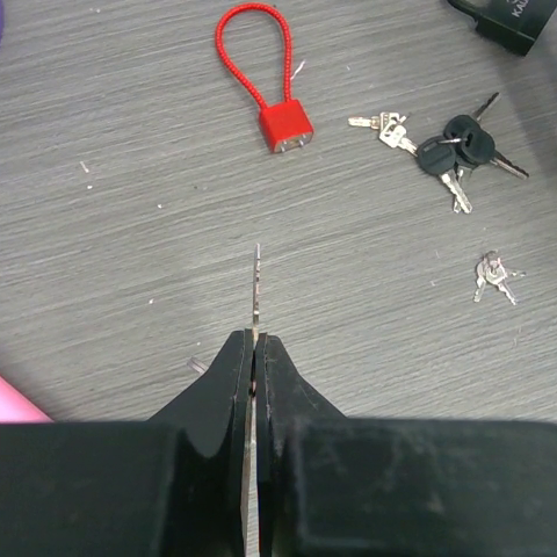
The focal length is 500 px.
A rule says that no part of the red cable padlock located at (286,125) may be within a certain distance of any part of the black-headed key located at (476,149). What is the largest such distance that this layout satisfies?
10.7 centimetres.
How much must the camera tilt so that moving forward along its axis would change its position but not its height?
75°.
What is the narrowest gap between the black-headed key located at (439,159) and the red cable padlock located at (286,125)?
8.2 centimetres.
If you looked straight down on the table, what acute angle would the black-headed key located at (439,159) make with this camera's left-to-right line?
52°.
